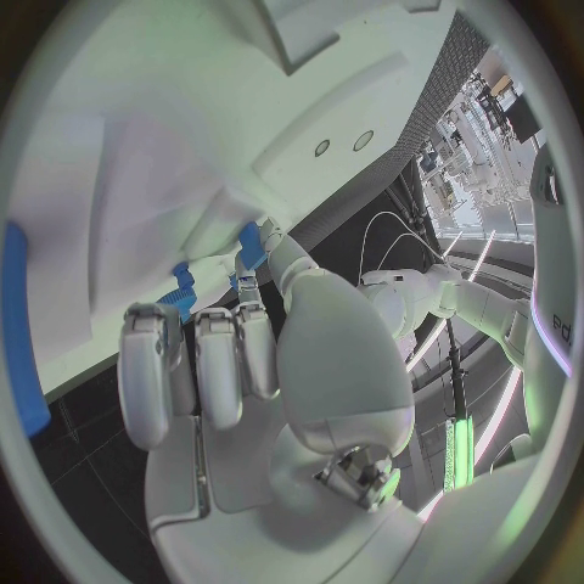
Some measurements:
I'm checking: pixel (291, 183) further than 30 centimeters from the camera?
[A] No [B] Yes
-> [A]
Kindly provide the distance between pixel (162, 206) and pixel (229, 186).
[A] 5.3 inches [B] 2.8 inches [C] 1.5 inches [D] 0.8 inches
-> [C]
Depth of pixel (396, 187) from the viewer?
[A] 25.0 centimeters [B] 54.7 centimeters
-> [B]
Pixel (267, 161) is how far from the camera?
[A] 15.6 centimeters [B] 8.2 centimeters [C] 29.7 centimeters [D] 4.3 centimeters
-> [B]
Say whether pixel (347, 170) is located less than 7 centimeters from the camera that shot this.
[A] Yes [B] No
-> [B]
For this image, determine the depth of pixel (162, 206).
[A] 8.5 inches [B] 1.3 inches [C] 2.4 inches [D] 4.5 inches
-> [C]
